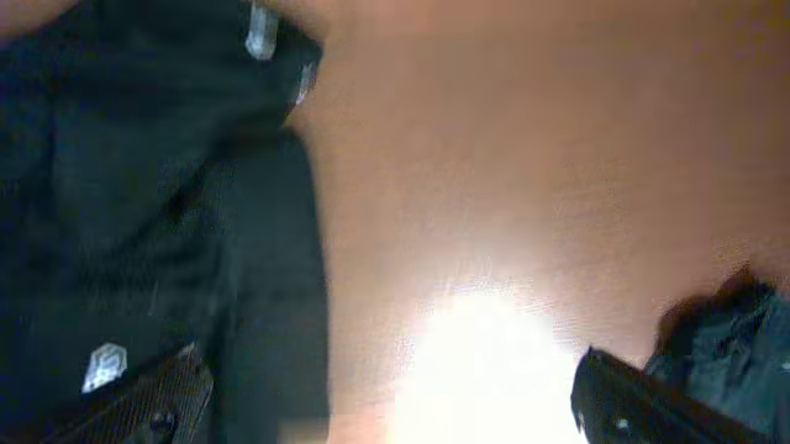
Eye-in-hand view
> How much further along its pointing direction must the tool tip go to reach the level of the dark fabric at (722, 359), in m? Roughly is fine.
About 0.18 m.
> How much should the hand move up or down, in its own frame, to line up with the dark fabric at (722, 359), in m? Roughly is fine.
0.17 m down.
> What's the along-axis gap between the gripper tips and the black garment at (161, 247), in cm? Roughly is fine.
About 16 cm.
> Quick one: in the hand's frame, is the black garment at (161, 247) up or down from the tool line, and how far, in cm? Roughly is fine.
5 cm down.
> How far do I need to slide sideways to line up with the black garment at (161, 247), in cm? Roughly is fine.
15 cm left.
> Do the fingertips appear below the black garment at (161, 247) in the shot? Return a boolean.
True.
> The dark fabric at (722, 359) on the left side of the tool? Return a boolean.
False
